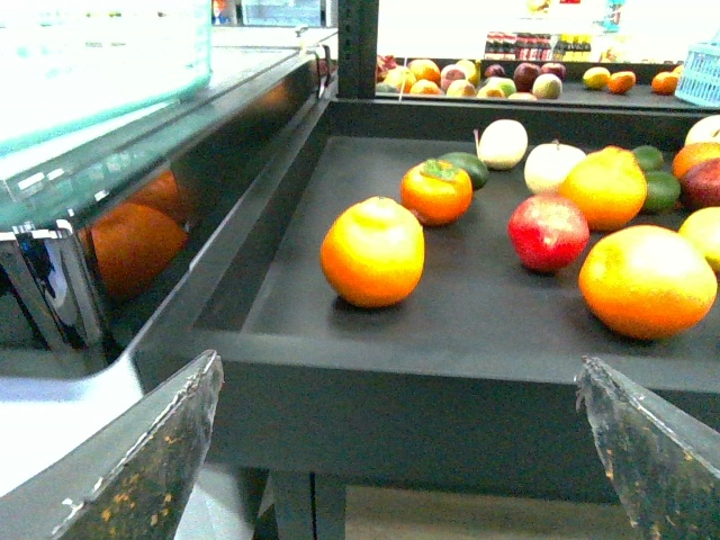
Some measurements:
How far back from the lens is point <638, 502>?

About 83 millimetres from the camera.

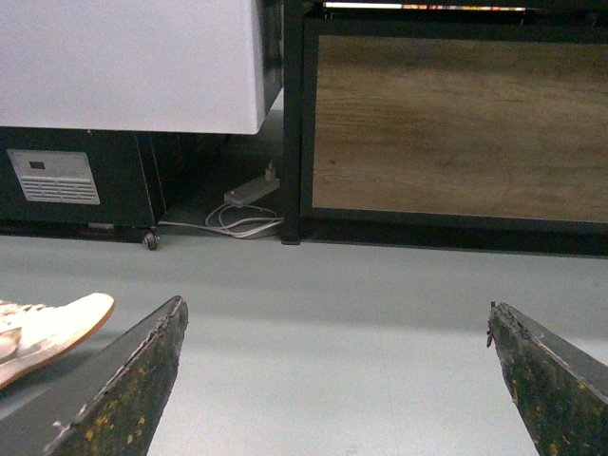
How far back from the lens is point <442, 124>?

About 901 millimetres from the camera.

